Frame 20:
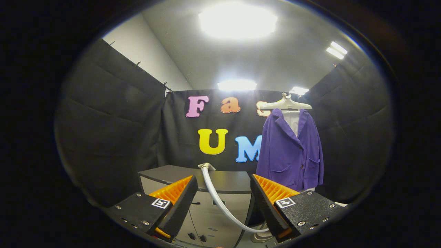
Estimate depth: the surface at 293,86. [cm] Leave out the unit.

293

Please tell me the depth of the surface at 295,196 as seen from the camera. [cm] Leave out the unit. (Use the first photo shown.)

7

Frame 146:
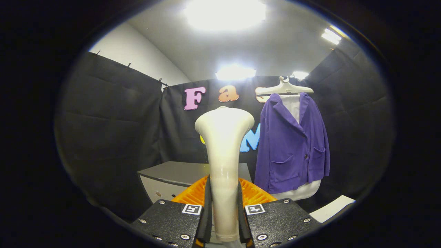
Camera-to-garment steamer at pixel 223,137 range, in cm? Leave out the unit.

14

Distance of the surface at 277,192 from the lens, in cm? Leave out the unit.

43

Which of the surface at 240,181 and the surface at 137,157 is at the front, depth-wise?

surface at 240,181

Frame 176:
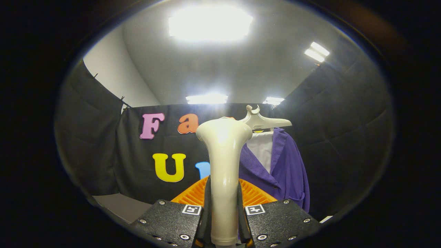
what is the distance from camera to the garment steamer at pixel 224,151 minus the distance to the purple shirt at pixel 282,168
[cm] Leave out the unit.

-24

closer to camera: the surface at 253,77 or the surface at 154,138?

surface at 154,138

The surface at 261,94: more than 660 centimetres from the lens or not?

no

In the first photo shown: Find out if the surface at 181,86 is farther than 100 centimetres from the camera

yes

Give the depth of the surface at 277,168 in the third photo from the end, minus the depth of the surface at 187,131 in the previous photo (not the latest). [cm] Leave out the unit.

-62

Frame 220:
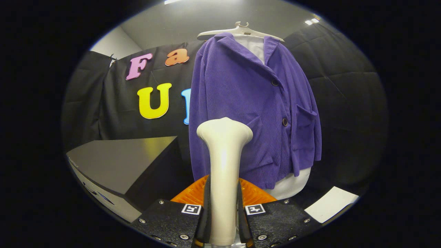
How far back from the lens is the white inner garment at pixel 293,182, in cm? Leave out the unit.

29

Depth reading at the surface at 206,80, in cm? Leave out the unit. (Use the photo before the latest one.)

231

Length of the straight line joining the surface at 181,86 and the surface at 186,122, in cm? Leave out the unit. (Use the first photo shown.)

164

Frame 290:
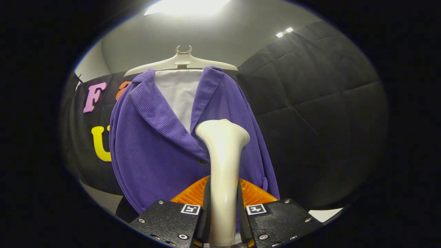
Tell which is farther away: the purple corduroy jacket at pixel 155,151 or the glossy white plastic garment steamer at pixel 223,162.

purple corduroy jacket

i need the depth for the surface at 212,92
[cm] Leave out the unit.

24

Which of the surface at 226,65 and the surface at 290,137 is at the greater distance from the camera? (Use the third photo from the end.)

surface at 226,65

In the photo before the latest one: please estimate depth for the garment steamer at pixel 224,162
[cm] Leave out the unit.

12

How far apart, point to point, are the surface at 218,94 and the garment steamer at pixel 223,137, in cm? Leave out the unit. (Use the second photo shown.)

120

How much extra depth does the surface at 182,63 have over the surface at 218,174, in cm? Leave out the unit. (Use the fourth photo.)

66

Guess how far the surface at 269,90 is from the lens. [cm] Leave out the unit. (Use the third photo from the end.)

290

